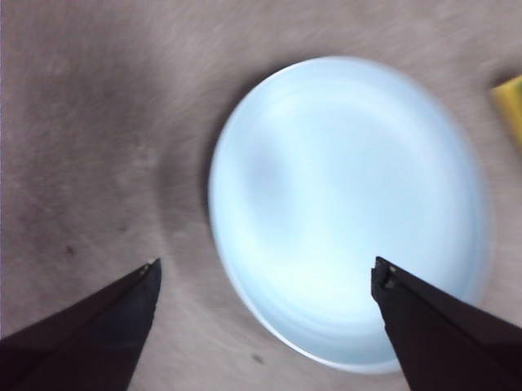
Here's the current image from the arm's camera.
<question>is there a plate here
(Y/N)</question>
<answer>Y.</answer>
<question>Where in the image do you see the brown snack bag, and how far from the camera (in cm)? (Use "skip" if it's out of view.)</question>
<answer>skip</answer>
